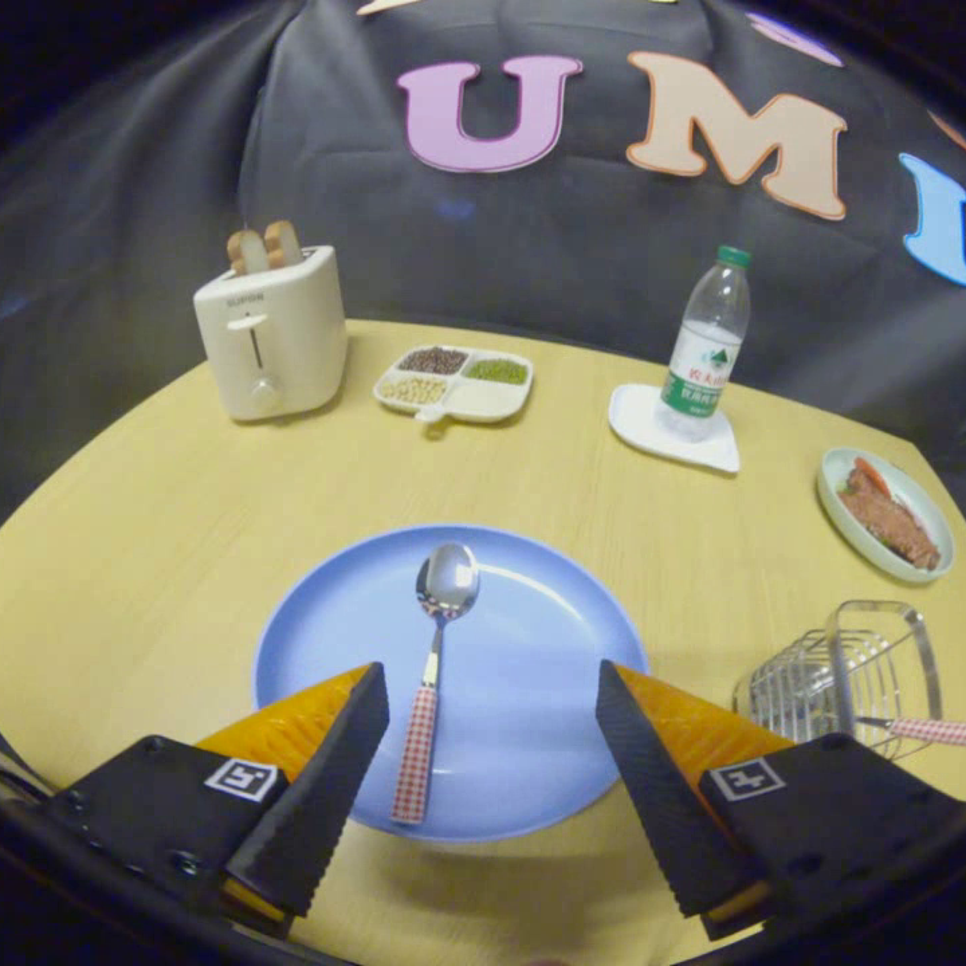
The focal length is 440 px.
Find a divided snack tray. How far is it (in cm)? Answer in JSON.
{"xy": [428, 393], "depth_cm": 43.1}
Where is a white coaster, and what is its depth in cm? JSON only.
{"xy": [637, 404], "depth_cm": 46.8}
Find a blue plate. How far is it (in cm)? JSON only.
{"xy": [525, 769], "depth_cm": 18.3}
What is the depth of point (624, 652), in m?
0.23
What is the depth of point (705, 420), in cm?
40.7
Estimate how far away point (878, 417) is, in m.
0.55
